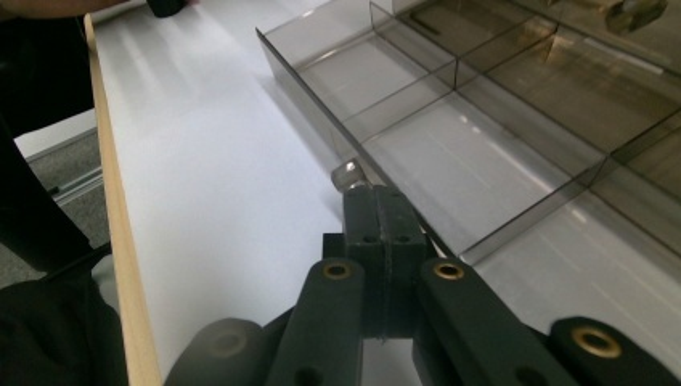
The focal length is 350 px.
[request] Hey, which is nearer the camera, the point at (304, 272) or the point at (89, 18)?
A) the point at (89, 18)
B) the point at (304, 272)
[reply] B) the point at (304, 272)
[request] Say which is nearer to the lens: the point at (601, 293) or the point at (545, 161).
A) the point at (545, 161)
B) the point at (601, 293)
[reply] B) the point at (601, 293)
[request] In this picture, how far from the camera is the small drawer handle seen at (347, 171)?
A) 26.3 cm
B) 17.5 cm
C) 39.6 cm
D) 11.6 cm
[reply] D) 11.6 cm
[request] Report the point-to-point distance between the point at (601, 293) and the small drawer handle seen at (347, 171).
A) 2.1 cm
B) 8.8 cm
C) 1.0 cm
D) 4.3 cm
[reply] B) 8.8 cm
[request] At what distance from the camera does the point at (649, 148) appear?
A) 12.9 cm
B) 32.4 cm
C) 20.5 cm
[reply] A) 12.9 cm
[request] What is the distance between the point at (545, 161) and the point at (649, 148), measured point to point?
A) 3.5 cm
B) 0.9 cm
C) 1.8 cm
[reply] A) 3.5 cm
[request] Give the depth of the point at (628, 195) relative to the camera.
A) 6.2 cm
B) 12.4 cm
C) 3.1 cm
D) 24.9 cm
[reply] B) 12.4 cm
